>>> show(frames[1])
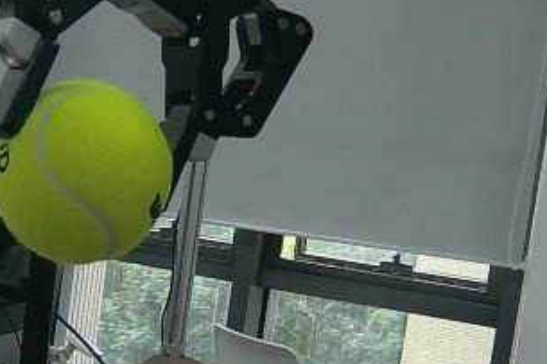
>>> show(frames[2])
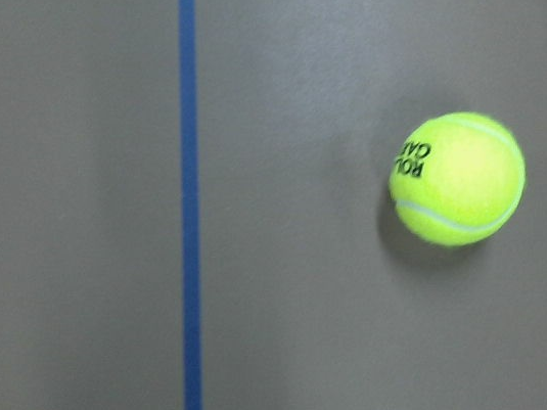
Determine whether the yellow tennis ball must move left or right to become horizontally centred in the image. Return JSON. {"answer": "left"}
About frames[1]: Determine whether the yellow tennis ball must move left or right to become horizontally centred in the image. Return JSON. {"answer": "right"}
